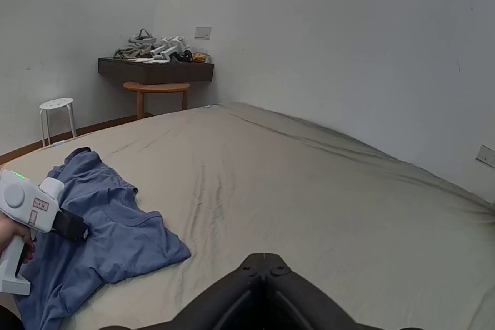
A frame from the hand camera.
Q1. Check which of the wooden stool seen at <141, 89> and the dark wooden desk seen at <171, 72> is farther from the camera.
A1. dark wooden desk

